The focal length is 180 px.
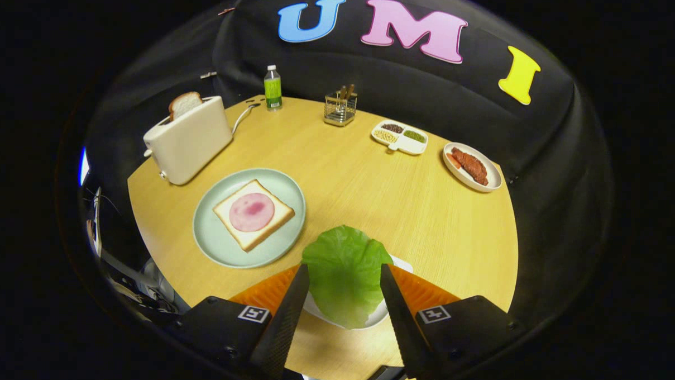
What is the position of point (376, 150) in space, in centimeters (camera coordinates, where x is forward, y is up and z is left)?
(44.3, 11.4, -9.7)

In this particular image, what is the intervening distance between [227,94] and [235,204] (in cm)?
105.9

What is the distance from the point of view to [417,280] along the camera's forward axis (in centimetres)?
10.7

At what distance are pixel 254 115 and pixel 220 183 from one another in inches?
17.39

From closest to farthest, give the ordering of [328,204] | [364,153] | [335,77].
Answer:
1. [328,204]
2. [364,153]
3. [335,77]

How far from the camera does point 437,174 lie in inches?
15.10

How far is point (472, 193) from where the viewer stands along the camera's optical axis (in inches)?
13.38

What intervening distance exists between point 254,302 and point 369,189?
30.3cm

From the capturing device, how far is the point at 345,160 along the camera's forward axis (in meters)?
0.413

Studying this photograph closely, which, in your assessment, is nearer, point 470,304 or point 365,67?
point 470,304

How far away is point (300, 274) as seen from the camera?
5.07 inches

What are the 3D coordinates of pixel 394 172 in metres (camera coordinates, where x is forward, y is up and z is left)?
(0.387, 0.045, -0.124)

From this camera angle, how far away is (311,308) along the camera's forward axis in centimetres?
18.6

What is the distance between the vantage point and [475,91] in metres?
0.395

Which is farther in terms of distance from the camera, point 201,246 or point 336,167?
point 336,167

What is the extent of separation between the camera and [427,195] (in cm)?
33.7

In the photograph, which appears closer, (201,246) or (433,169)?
(201,246)

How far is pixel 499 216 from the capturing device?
290 millimetres

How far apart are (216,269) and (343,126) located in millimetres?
522

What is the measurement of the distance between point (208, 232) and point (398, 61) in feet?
2.445

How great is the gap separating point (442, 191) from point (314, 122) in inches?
17.46

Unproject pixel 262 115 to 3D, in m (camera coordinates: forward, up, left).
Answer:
(0.591, 0.318, 0.283)

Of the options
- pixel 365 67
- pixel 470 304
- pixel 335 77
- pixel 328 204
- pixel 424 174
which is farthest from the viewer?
pixel 335 77
